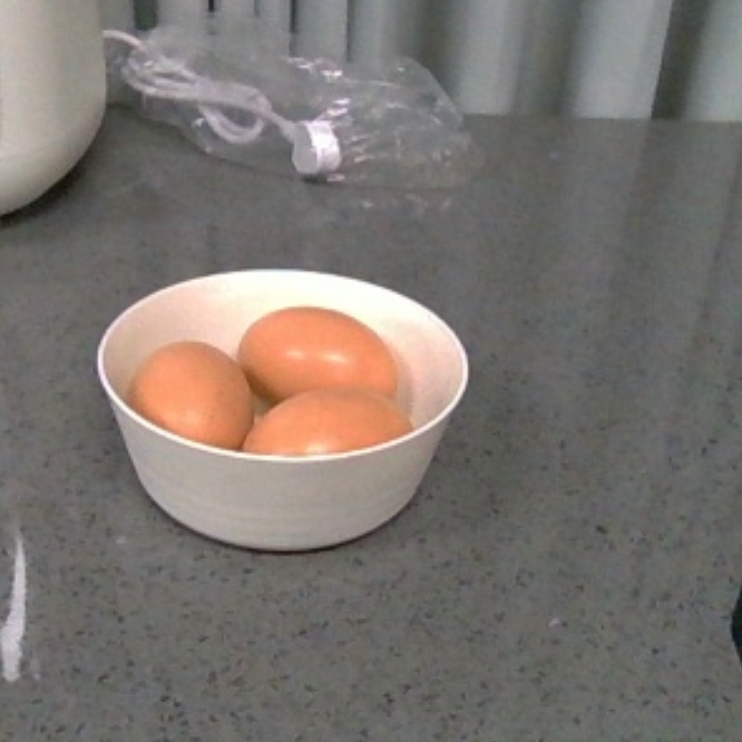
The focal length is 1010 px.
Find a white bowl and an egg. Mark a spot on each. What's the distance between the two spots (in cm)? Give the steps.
White bowl: at (240, 499), depth: about 29.1 cm
Egg: at (323, 418), depth: about 29.7 cm
Offset across the image: about 3.4 cm
Depth offset = 29.7 - 29.1 = 0.6 cm
Distance = sqrt(offset across the image^2 + depth offset^2) = sqrt(3.4^2 + 0.6^2) = 3.5 cm
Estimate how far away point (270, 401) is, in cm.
35.1
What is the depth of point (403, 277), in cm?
48.3
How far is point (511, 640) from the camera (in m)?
0.281
